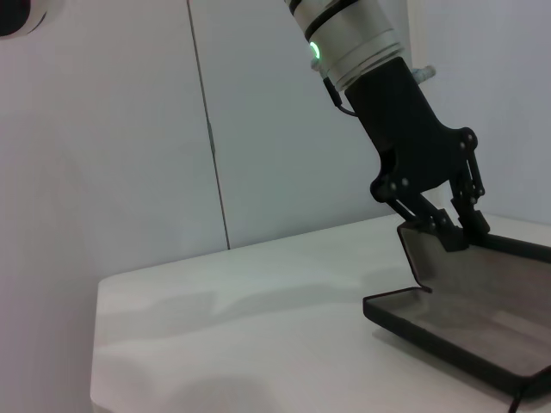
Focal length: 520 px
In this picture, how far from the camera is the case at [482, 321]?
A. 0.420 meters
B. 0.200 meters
A.
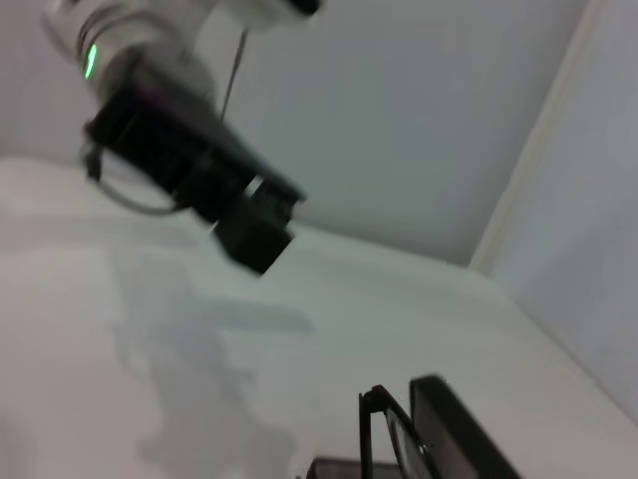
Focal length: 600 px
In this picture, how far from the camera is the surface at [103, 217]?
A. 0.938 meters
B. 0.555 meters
B.
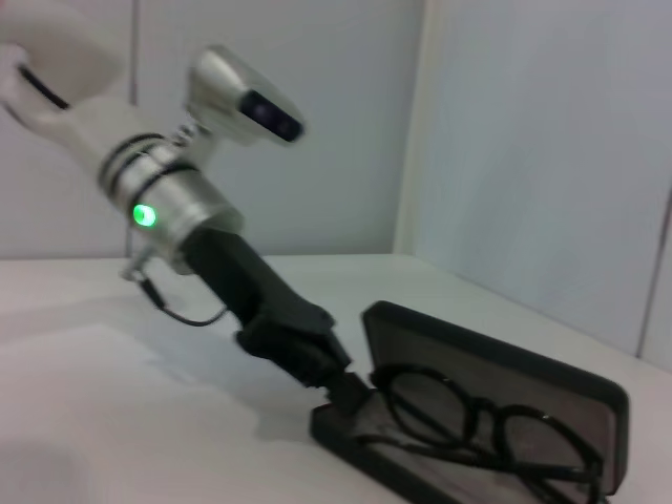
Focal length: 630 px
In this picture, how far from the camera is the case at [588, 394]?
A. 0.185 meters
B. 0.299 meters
B.
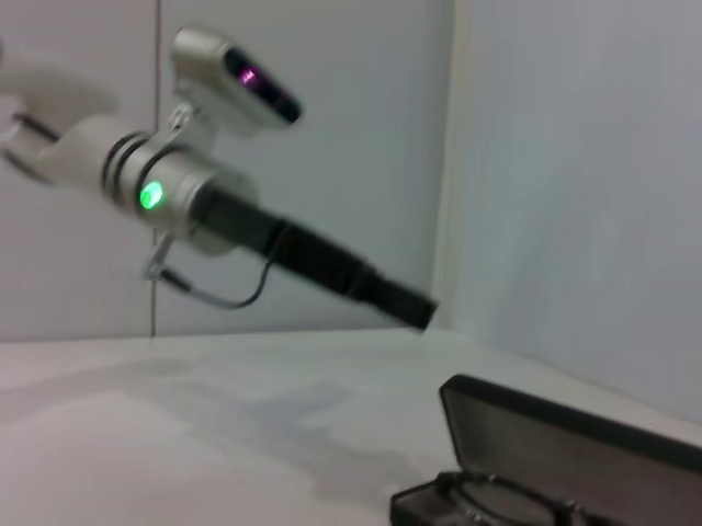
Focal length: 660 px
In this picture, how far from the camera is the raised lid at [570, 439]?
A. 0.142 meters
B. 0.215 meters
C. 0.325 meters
C.
